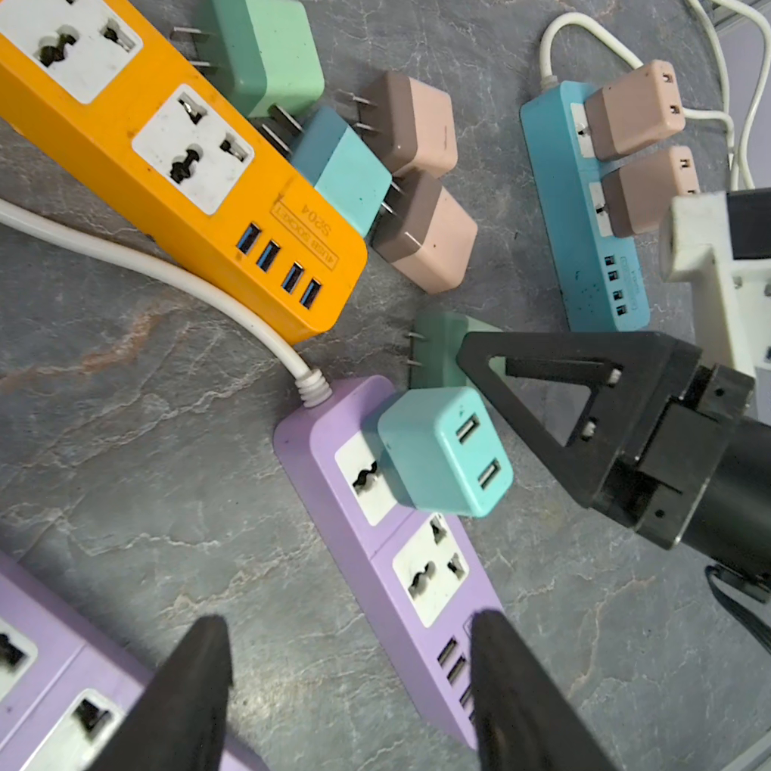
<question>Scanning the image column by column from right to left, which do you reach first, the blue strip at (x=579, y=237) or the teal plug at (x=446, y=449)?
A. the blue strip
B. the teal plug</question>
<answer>A. the blue strip</answer>
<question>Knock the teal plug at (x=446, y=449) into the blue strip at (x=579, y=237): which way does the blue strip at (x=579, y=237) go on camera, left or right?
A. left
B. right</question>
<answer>B. right</answer>
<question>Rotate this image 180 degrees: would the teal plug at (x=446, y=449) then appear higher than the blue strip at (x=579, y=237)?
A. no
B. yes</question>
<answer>B. yes</answer>
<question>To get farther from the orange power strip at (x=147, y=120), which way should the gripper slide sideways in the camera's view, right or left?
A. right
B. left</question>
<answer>A. right</answer>
